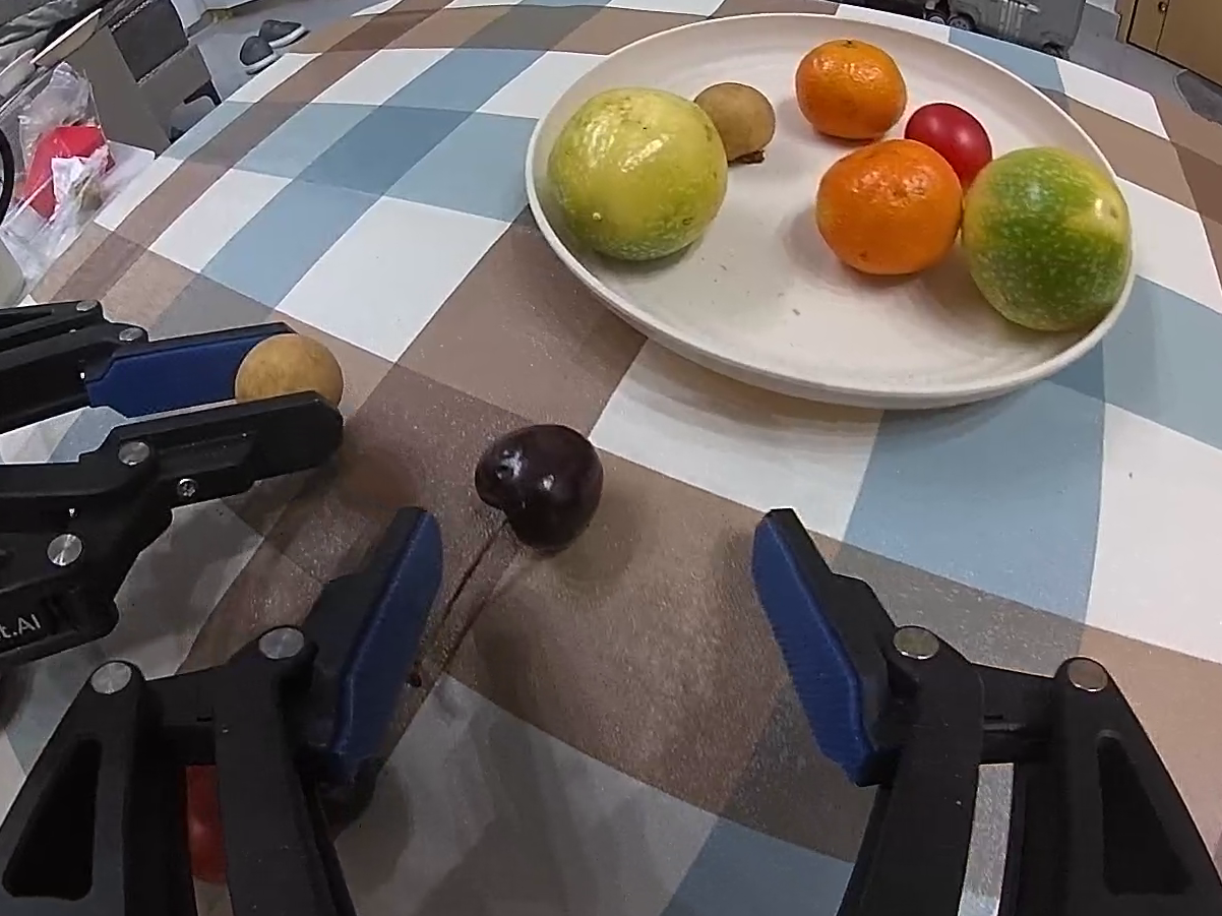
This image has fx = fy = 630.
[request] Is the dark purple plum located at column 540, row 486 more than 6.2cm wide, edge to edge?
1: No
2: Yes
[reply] 1: No
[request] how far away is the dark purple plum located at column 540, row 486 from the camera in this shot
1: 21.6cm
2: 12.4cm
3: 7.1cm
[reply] 2: 12.4cm
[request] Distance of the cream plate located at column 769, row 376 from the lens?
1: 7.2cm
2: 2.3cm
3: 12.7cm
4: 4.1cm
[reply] 3: 12.7cm
